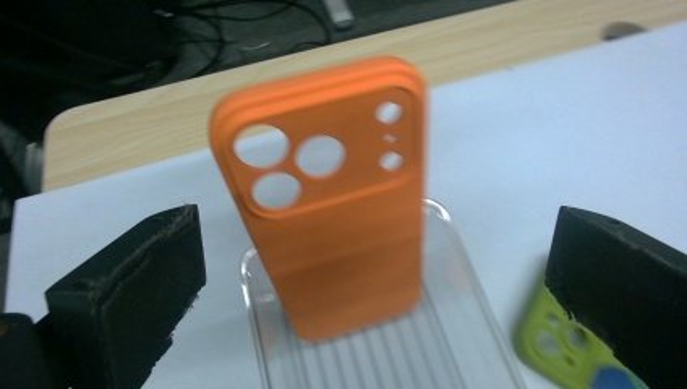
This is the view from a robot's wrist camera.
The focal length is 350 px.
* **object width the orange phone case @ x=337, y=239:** 7.2 centimeters
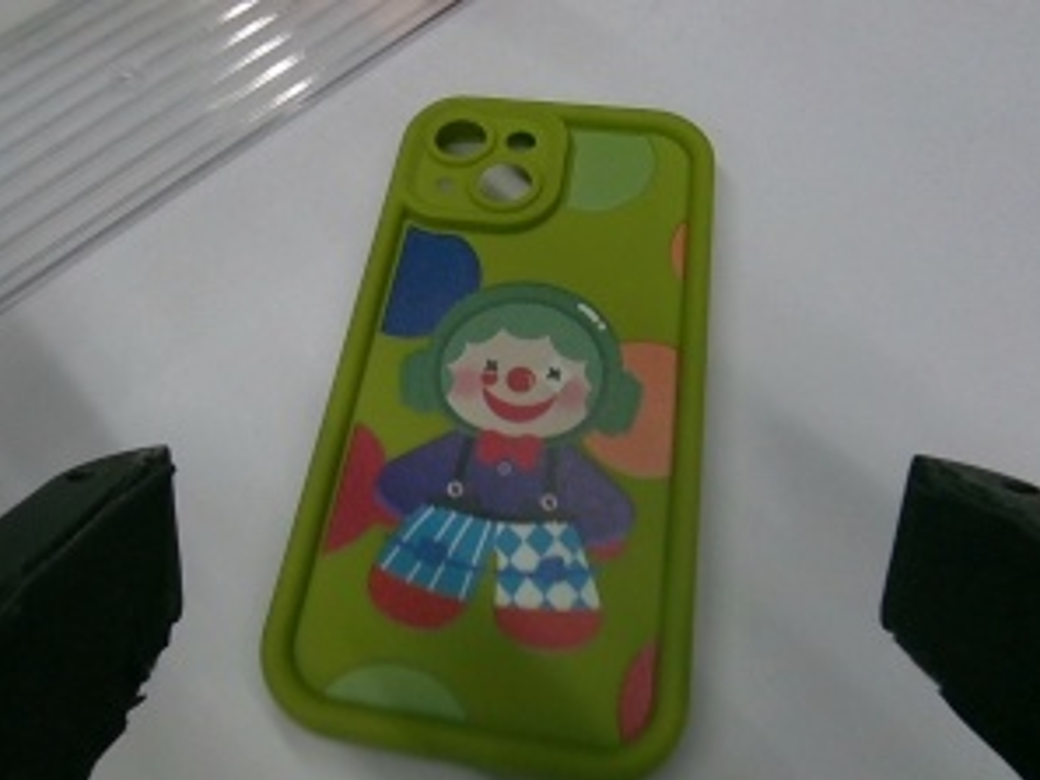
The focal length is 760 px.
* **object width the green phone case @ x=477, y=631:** 7.4 centimeters
